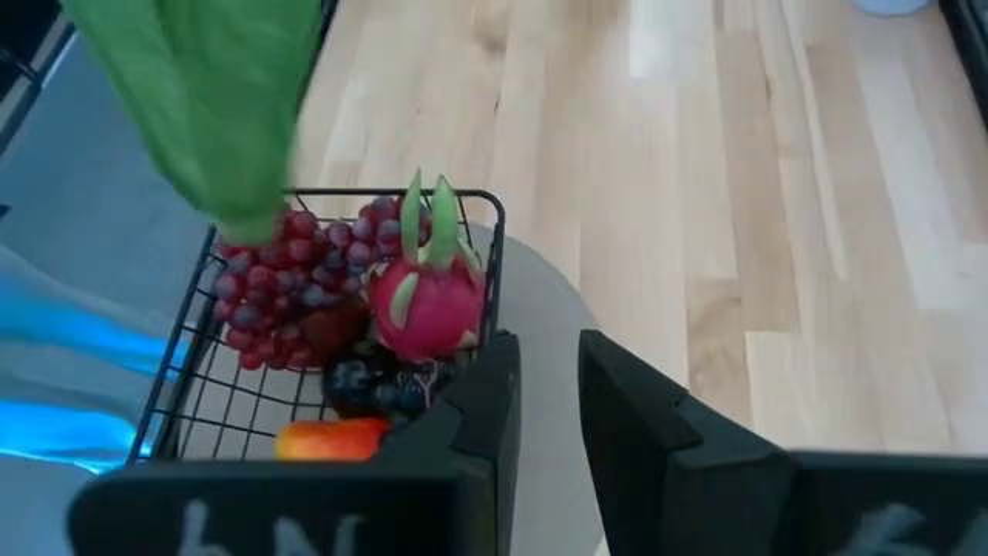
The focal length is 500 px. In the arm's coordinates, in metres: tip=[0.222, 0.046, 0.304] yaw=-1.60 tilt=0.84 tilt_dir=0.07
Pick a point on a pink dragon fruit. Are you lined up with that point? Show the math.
Pink dragon fruit: pixel (425, 303)
Spot straight below the gripper: (551, 486)
Error right in the picture ~ -0.081 m
Error up in the picture ~ 0.110 m
Picture right, in the arm's axes = (cos(yaw), sin(yaw)) = (cos(-1.60), sin(-1.60)) = (-0.029, -1.000)
Picture up, in the arm's axes = (-sin(yaw), cos(yaw)) = (1.000, -0.029)
Move = error right * picture right + error up * picture up = -0.081 * (-0.029, -1.000) + 0.110 * (1.000, -0.029) = (0.112, 0.078) m
Goal = tip + move = (0.222, 0.046) + (0.112, 0.078) = (0.334, 0.124) m
Length of the move = sqrt(0.112**2 + 0.078**2) = 0.136 m
Lined up (within 0.02 m)? 0.136 >= 0.02, so no
